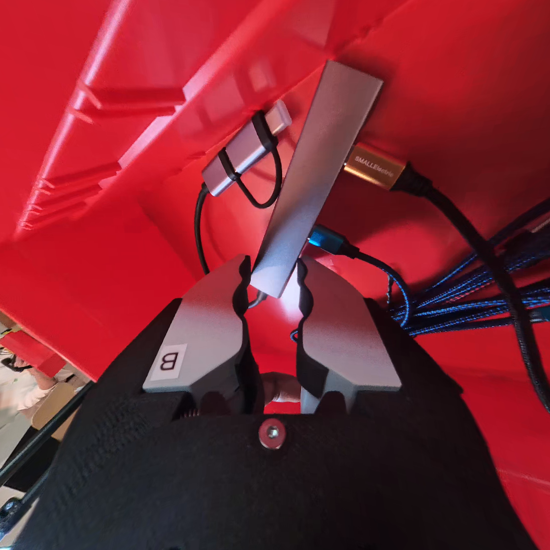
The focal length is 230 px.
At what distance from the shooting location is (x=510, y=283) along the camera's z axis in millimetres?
90

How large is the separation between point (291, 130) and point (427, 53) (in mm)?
52

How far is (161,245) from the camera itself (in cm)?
19.3

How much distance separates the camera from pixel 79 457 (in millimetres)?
50

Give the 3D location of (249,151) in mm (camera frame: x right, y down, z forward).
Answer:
(-11, -56, 104)

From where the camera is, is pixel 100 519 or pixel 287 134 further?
pixel 287 134

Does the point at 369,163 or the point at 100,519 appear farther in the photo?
the point at 369,163

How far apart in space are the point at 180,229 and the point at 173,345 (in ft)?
0.41

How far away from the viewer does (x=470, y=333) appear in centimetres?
12.9

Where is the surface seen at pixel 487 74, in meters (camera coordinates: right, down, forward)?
(0.066, -0.062, 0.072)

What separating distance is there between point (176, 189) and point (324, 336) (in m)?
0.14

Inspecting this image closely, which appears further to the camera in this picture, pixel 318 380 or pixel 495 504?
pixel 318 380

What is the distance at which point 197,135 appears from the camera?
97mm

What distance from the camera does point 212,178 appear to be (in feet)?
0.39

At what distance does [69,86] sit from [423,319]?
160 millimetres

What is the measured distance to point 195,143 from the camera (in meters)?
0.10

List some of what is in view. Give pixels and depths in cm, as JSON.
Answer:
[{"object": "long grey hub", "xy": [315, 166], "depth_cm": 9.8}, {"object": "blue plug", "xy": [326, 239], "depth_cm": 11.3}, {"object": "gold-shelled plug", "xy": [373, 168], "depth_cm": 9.2}, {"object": "red bin", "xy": [104, 267], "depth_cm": 15.9}]

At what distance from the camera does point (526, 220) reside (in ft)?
0.27
